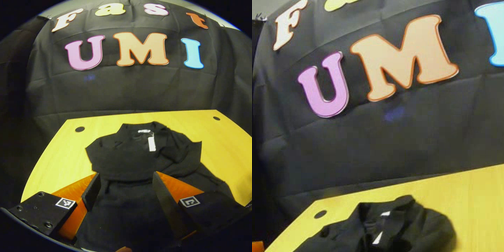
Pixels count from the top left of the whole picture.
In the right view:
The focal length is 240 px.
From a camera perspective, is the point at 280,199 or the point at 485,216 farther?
the point at 280,199

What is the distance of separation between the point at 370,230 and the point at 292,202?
34.43 inches

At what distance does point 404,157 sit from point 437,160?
0.424 ft

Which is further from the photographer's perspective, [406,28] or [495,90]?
[406,28]

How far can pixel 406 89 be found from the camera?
2.860 feet

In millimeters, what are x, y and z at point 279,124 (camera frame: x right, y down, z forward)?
(-532, -52, 1201)

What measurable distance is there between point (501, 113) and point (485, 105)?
0.200 ft

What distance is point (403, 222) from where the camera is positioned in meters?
0.48

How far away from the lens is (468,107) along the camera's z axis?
770 millimetres

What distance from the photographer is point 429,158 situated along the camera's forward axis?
33.79 inches

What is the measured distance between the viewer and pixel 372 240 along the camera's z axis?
1.632 ft

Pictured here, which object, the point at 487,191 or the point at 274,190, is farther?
the point at 274,190

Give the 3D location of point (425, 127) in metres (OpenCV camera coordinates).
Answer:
(0.170, 0.007, 0.855)

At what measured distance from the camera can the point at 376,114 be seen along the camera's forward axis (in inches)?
37.06

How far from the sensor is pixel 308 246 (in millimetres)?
489

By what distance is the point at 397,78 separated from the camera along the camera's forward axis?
34.79 inches

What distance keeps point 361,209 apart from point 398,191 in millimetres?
166
